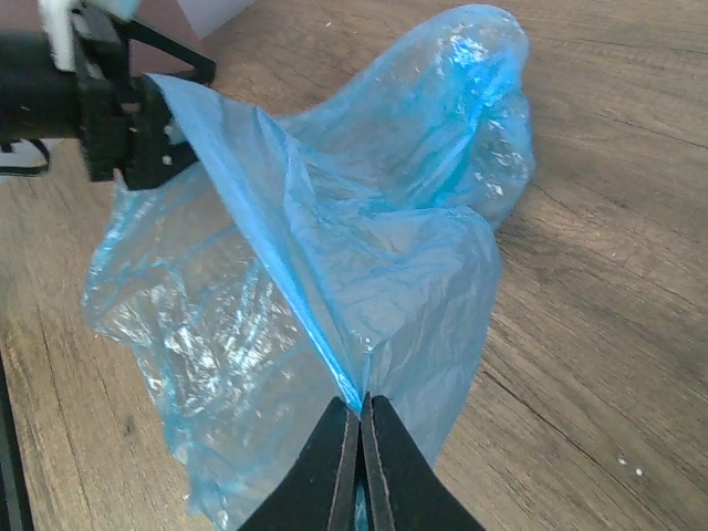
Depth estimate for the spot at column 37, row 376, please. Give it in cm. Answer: Approximately 38.9 cm.
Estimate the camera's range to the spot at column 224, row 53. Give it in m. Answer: About 0.647 m from the camera.
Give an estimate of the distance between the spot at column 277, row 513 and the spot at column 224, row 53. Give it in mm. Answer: I'd say 714 mm.
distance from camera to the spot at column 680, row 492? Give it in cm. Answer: The camera is 20.6 cm from the spot at column 680, row 492.
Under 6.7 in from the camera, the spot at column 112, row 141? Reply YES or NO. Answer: NO
